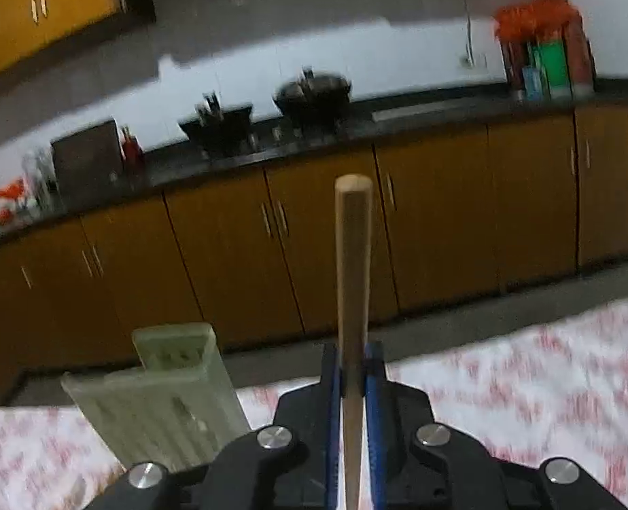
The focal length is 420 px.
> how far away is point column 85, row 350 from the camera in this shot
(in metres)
approx. 1.68 meters
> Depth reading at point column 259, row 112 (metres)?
approx. 1.86 meters
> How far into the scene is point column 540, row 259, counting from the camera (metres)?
approx. 1.53 meters
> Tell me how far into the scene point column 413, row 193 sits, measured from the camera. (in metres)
approx. 1.43 meters
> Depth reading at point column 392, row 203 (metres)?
approx. 1.44 meters
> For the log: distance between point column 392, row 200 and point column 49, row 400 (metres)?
approx. 1.77 meters
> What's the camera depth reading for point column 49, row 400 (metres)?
approx. 1.60 meters
